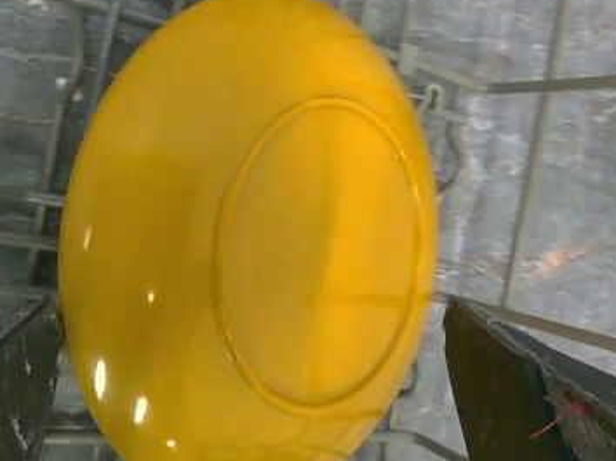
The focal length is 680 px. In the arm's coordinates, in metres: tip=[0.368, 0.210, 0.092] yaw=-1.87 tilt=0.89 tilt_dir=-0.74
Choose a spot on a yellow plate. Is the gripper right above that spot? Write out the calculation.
Yellow plate: at (247, 242)
Where the gripper would land: (234, 313)
Offset right in the picture ≈ 0.003 m
Offset up in the picture ≈ 0.017 m
Picture right, in the arm's axes = (cos(yaw), sin(yaw)) = (cos(-1.87), sin(-1.87)) = (-0.295, -0.956)
Picture up, in the arm's axes = (-sin(yaw), cos(yaw)) = (0.956, -0.295)
Move = offset right × picture right + offset up × picture up = 0.003 × (-0.295, -0.956) + 0.017 × (0.956, -0.295) = (0.015, -0.008) m
Target = tip + move = (0.368, 0.210) + (0.015, -0.008) = (0.383, 0.202) m
Length of the move = √(0.015² + (-0.008)²) = 0.017 m
Lined up (within 0.02 m)? 0.017 < 0.02, so yes
